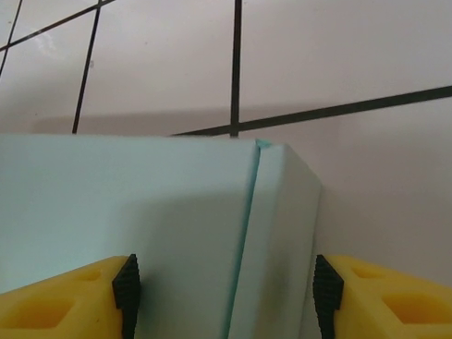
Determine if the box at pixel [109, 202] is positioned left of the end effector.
Yes
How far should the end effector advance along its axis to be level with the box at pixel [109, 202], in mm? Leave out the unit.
25
